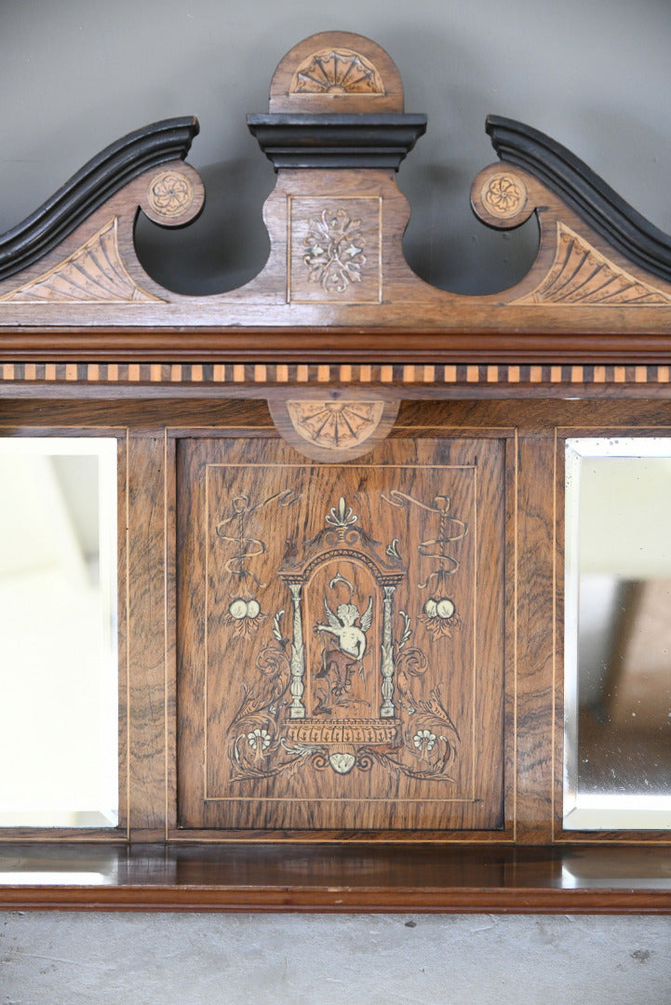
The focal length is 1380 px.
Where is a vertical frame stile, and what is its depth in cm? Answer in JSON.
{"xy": [536, 641], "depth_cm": 110.5}
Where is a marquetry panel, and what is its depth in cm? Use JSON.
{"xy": [341, 637], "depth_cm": 111.0}
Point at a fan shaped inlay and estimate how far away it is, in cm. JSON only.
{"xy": [337, 74], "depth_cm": 98.3}
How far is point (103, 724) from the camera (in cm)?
110.9
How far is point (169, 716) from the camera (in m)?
1.106
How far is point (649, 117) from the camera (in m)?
1.111
